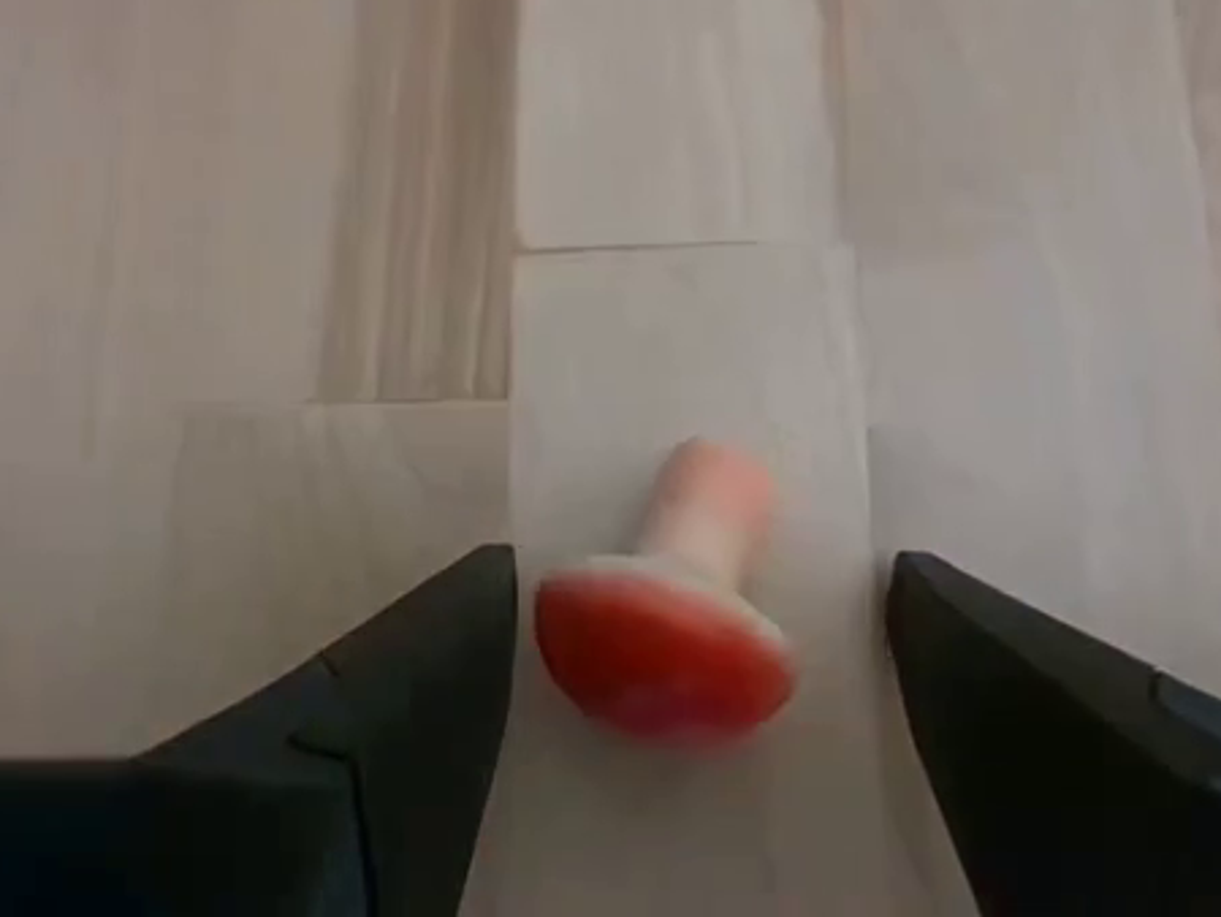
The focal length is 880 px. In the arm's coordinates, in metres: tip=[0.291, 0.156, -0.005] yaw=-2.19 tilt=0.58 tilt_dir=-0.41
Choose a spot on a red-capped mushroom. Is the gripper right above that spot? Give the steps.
Red-capped mushroom: at (666, 655)
Going straight down, the gripper lands at: (714, 584)
Offset right in the image ≈ -0.004 m
Offset up in the image ≈ -0.008 m
Image right, in the arm's axes = (cos(yaw), sin(yaw)) = (cos(-2.19), sin(-2.19)) = (-0.580, -0.814)
Image up, in the arm's axes = (-sin(yaw), cos(yaw)) = (0.814, -0.580)
Move = offset right × image right + offset up × image up = -0.004 × (-0.580, -0.814) + (-0.008) × (0.814, -0.580) = (-0.004, 0.008) m
Target = tip + move = (0.291, 0.156) + (-0.004, 0.008) = (0.287, 0.164) m
Length of the move = √((-0.004)² + 0.008²) = 0.009 m
Lined up (within 0.02 m)? 0.009 < 0.02, so yes
